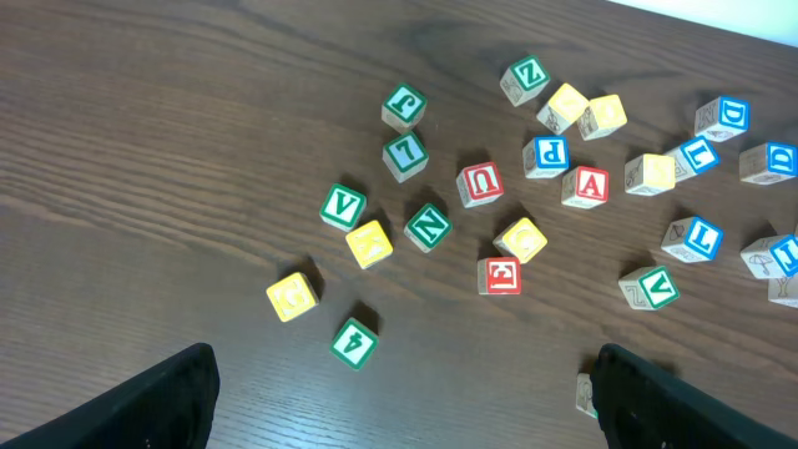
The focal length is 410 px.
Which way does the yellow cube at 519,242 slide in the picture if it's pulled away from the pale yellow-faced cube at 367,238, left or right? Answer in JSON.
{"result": "right"}
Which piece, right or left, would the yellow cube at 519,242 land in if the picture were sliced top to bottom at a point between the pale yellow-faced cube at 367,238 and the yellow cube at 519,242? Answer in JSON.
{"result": "right"}
